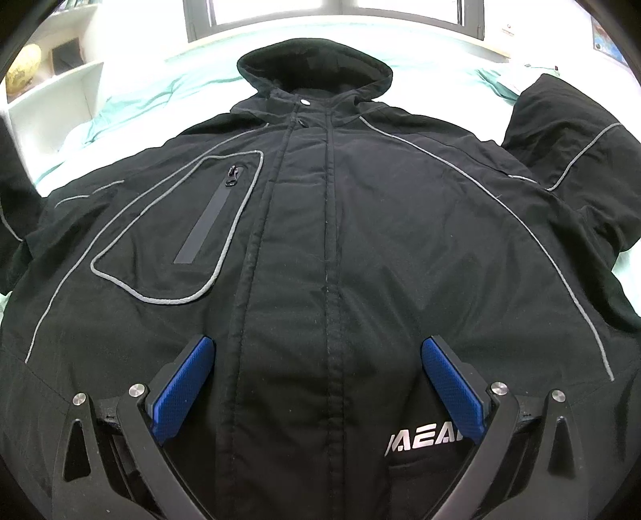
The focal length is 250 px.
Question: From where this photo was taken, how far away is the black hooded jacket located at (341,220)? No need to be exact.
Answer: 141 millimetres, roughly.

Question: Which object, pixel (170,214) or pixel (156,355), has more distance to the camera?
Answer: Pixel (170,214) is further away.

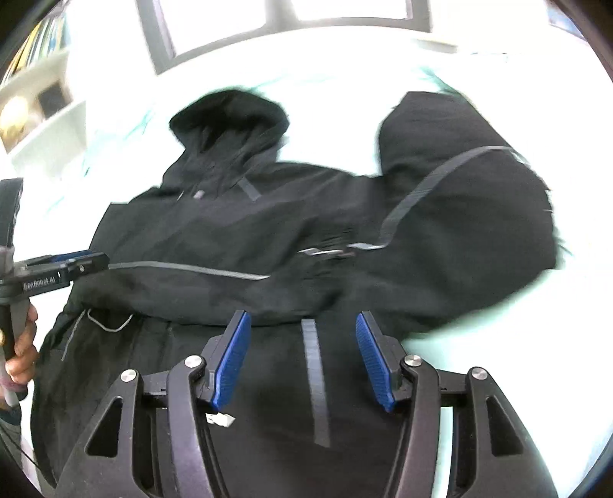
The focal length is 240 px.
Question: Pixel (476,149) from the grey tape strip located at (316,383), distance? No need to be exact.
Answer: I'd say 236 millimetres.

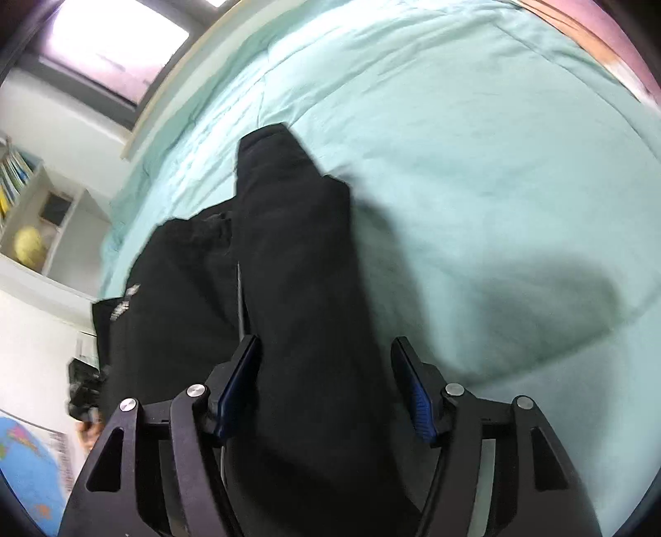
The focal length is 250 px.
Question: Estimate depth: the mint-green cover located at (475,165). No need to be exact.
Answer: I'd estimate 126 millimetres.

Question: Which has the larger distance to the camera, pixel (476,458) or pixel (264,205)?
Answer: Pixel (264,205) is deeper.

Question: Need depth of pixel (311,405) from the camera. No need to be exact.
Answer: It's roughly 88 millimetres from the lens.

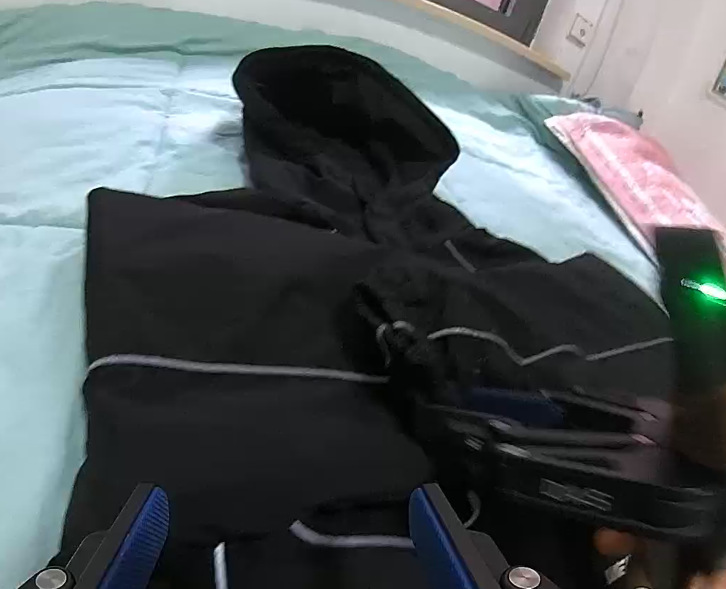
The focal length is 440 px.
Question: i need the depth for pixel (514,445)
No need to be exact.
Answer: 138 millimetres, roughly.

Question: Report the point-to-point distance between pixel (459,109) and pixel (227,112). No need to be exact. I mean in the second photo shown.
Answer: The distance is about 457 millimetres.

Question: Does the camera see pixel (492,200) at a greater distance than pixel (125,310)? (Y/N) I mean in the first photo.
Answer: Y

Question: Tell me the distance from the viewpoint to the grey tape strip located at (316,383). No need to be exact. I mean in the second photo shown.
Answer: Approximately 170 millimetres.

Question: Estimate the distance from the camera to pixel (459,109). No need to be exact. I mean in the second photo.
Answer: I'd estimate 169 millimetres.

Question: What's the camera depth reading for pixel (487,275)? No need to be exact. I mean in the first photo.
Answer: It's 106 millimetres away.

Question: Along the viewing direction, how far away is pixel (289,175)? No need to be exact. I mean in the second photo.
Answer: That's 351 millimetres.

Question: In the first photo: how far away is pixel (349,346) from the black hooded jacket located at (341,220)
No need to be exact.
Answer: Roughly 76 millimetres in a straight line.

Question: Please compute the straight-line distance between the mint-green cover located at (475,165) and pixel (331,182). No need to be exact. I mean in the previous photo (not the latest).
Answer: Approximately 90 millimetres.

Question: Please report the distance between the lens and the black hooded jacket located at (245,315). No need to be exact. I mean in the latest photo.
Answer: Roughly 231 millimetres.

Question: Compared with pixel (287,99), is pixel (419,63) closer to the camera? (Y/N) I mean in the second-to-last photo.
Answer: Y

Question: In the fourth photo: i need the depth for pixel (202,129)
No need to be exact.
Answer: The depth is 472 millimetres.

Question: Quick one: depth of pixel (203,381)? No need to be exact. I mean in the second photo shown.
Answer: Close to 68 millimetres.

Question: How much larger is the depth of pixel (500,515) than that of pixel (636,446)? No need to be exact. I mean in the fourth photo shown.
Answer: Around 86 millimetres deeper.

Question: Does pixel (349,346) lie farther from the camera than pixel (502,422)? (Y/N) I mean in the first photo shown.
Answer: Y

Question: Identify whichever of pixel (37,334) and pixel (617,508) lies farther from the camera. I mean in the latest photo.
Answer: My answer is pixel (37,334).

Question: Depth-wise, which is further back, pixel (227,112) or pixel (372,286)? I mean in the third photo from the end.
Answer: It would be pixel (227,112).

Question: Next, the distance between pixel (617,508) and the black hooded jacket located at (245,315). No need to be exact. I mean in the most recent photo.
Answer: ~197 millimetres

